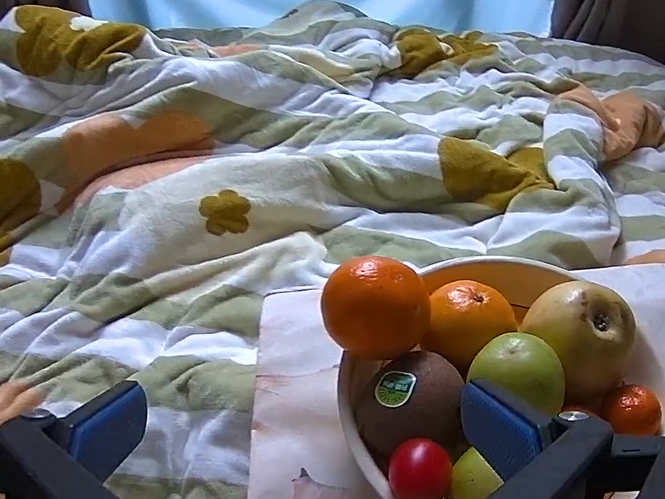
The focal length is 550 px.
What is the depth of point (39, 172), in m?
0.74
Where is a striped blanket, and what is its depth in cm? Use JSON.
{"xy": [101, 211], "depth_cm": 69.6}
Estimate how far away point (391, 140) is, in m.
0.76
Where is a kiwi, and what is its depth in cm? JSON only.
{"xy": [411, 400], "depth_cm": 25.0}
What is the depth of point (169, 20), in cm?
137.3
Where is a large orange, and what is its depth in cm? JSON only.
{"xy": [374, 304], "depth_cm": 26.4}
